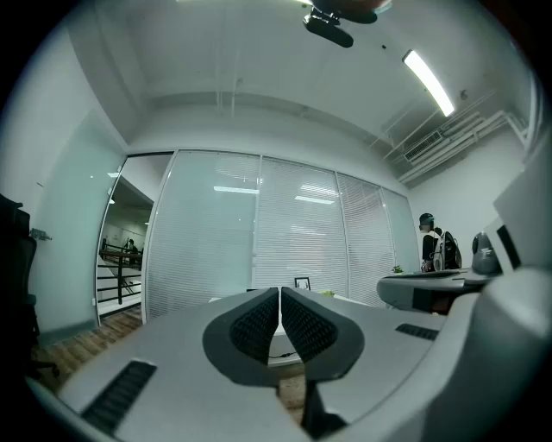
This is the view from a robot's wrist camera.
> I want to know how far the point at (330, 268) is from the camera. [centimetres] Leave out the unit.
140.0
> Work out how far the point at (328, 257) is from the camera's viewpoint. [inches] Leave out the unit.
56.4
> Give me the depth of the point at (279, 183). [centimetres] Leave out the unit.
158.2
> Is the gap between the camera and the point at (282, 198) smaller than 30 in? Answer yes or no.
no
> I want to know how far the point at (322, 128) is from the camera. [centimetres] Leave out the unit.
217.6
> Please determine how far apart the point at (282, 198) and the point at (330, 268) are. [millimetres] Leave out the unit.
999
